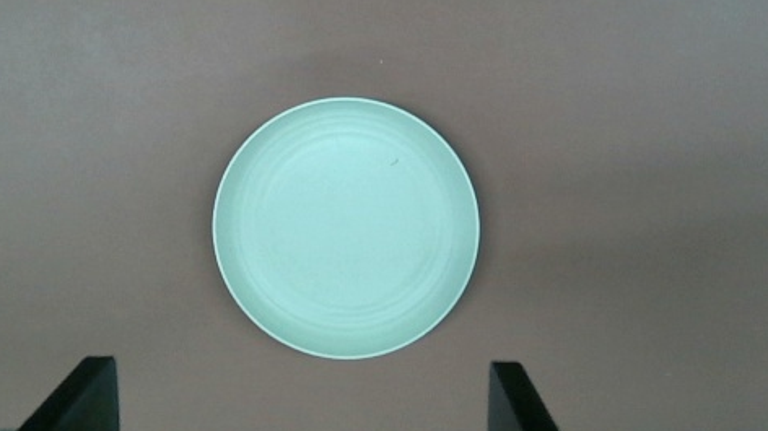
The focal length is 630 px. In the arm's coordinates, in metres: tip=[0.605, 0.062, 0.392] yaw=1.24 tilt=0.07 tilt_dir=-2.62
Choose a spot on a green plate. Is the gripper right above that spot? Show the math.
Green plate: pixel (349, 222)
Going straight down, the gripper lands at: (359, 181)
Error right in the picture ≈ -0.010 m
Error up in the picture ≈ -0.036 m
Picture right, in the arm's axes = (cos(yaw), sin(yaw)) = (cos(1.24), sin(1.24)) = (0.325, 0.946)
Picture up, in the arm's axes = (-sin(yaw), cos(yaw)) = (-0.946, 0.325)
Move = error right × picture right + error up × picture up = -0.010 × (0.325, 0.946) + (-0.036) × (-0.946, 0.325) = (0.031, -0.021) m
Goal = tip + move = (0.605, 0.062) + (0.031, -0.021) = (0.636, 0.041) m
Distance to move = √(0.031² + (-0.021)²) = 0.037 m
Lined up (within 0.02 m)? 0.037 ≥ 0.02, so no
